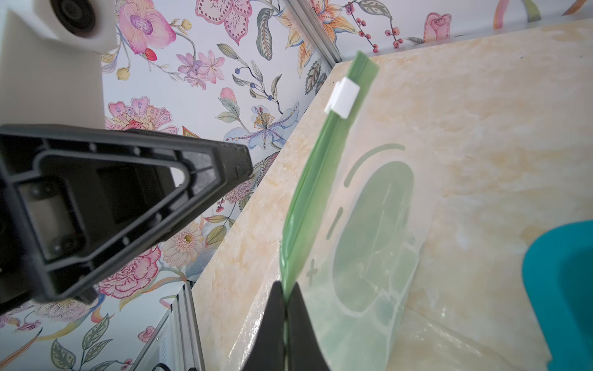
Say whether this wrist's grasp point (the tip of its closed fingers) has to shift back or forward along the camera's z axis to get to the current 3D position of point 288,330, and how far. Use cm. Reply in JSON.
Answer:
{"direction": "back", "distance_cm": 2.4}

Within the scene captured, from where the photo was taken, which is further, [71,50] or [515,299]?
[515,299]

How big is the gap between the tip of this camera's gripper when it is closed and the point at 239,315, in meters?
0.373

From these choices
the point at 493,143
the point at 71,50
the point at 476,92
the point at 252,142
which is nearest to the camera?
the point at 71,50

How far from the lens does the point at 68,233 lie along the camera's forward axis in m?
0.079

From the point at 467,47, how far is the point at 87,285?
1.637 feet

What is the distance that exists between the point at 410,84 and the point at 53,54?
0.444m

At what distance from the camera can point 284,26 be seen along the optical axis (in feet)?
1.706

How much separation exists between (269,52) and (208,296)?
1.894 feet

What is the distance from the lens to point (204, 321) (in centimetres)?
45.8

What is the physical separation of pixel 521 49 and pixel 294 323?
0.423 meters

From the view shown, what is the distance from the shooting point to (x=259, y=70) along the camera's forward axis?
0.529 meters

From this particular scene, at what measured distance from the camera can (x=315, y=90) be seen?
24.64 inches

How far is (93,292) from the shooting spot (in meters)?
0.089

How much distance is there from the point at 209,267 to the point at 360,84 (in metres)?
0.584

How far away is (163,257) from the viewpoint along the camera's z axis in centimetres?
54.9

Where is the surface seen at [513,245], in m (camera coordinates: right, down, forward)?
(0.216, 0.061, 0.200)

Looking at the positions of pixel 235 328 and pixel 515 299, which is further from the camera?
pixel 235 328

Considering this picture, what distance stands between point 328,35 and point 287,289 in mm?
621

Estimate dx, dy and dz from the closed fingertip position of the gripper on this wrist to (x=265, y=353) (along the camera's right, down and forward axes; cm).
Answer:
(-0.8, -0.4, -3.6)

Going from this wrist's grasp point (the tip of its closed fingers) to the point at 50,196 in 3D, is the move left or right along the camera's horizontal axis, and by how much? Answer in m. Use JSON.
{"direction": "left", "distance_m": 0.090}

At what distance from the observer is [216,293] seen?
477 mm

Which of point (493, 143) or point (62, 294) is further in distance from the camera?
point (493, 143)

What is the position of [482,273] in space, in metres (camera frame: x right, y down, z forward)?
(0.191, 0.088, 0.205)

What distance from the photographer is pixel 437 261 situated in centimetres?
23.3

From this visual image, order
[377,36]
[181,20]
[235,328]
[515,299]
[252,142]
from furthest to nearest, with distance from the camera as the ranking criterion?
1. [252,142]
2. [377,36]
3. [181,20]
4. [235,328]
5. [515,299]

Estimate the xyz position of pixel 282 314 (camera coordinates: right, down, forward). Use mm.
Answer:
(-3, 45, 74)
